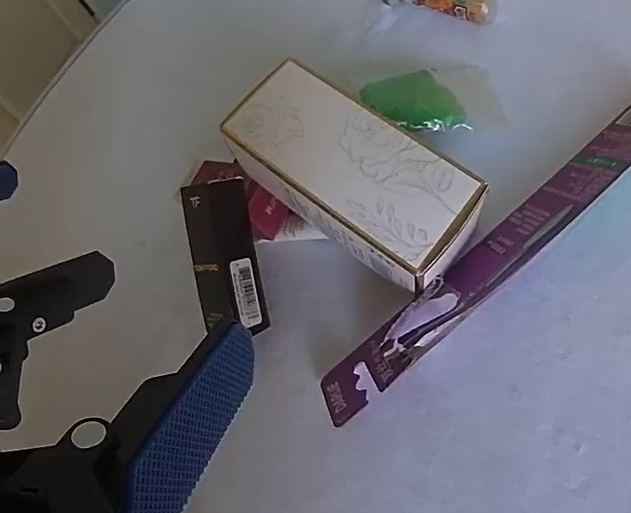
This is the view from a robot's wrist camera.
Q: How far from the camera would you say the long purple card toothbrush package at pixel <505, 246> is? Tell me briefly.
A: Depth: 21.8cm.
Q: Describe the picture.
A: A robot gripper with a blue textured pad reaches over a white surface holding several boxes, a long purple package and a small green packet.
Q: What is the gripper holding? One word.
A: Nothing
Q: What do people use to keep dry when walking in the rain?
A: An umbrella or raincoat
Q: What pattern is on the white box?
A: The white box has outlined flowers and leaves on it.
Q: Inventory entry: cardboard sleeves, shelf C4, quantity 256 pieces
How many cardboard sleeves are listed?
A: 256 pieces
